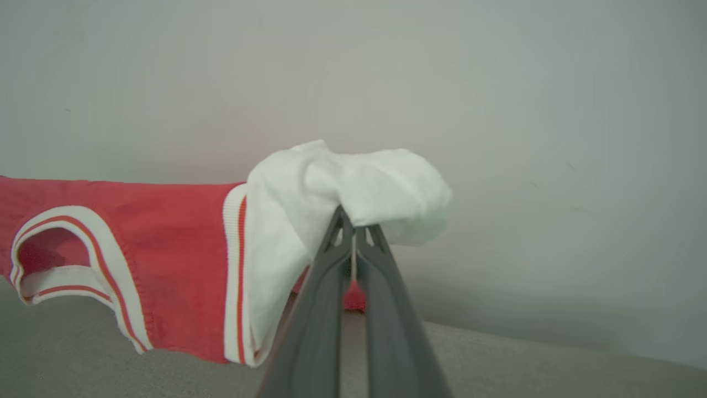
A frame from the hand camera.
Q: what's the real distance pixel 193,21 to pixel 331,38
(Unit: cm)
A: The estimated distance from pixel 331,38 to pixel 193,21 is 13.4 centimetres.
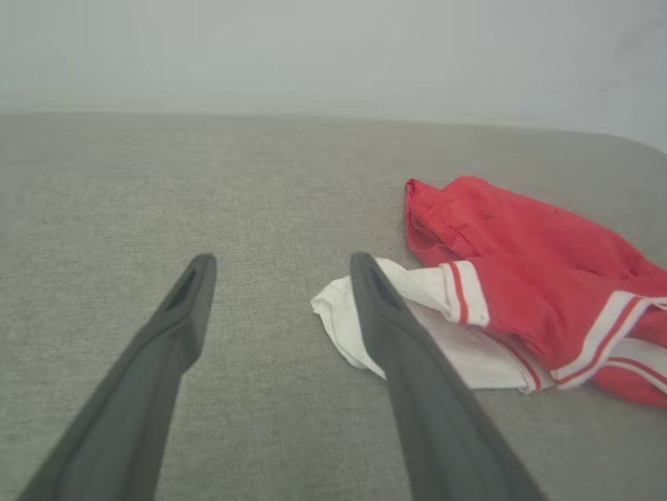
Q: what's the real distance pixel 233,441 to pixel 325,406
(Unit: cm)
A: The estimated distance from pixel 325,406 to pixel 233,441 is 5.1 centimetres.
